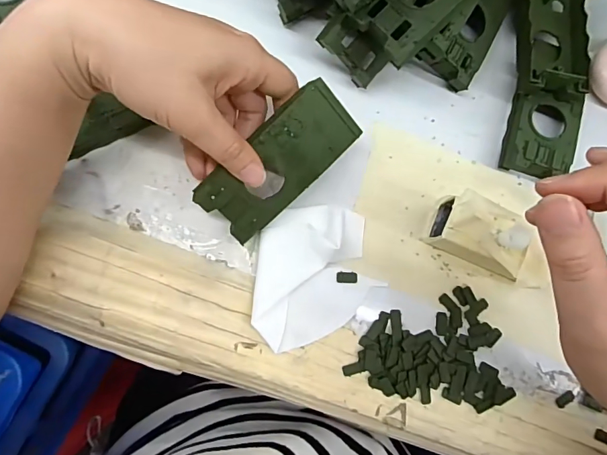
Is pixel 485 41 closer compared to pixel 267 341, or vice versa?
pixel 267 341

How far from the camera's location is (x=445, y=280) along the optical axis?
30.4 centimetres

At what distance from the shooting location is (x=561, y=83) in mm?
298

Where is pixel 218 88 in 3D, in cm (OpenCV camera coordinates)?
(-4.5, -7.3, 22.8)

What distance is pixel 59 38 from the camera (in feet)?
0.601

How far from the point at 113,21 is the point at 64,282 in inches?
6.53

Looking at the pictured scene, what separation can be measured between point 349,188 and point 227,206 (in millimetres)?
89

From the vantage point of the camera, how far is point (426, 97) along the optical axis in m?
0.321

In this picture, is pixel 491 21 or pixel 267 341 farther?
pixel 491 21

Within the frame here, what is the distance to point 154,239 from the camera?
0.941ft

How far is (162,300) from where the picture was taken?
275 millimetres

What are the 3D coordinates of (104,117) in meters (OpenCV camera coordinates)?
(-0.128, -0.071, 0.278)

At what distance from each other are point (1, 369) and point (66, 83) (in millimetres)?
207

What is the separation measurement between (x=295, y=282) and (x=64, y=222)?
0.155 m

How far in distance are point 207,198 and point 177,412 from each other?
23.3 cm

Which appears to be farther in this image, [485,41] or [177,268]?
[485,41]

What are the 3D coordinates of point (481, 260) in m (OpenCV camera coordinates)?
(0.122, 0.023, 0.295)

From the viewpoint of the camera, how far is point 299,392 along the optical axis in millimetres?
285

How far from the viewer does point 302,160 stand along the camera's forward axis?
0.268m

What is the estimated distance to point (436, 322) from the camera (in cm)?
30.0

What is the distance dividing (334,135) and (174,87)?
10.4cm
